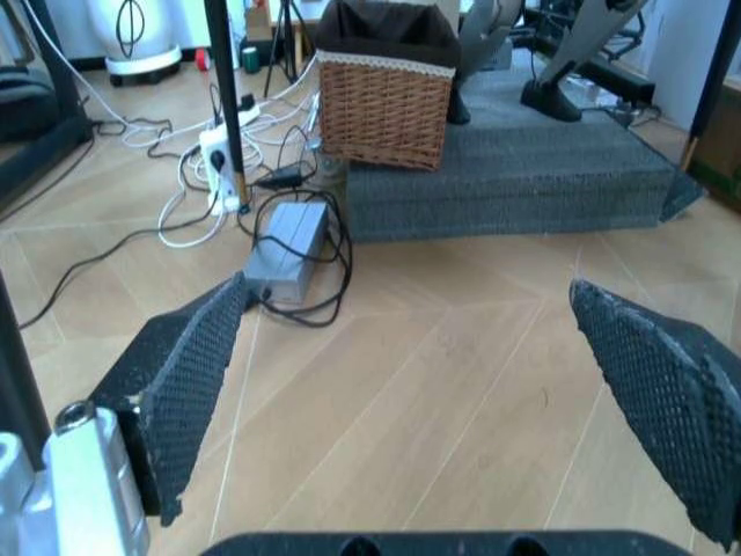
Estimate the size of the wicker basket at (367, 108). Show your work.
Physical size ≈ 28.1 cm
Opposite edges: (322, 103), (445, 118)
Size in the image = √((445 − 322)² + (118 − 103)²) = 124 px
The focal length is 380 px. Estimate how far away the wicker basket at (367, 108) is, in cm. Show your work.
Distance from the camera = focal length × physical size ÷ size in the image = 380 × 28.1 ÷ 124 = 86.1 cm
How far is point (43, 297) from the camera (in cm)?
85.4
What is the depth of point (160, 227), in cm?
103.6
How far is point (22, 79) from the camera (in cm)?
141.2
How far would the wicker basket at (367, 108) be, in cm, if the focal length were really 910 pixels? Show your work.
Distance from the camera = focal length × physical size ÷ size in the image = 910 × 28.1 ÷ 124 = 206.2 cm
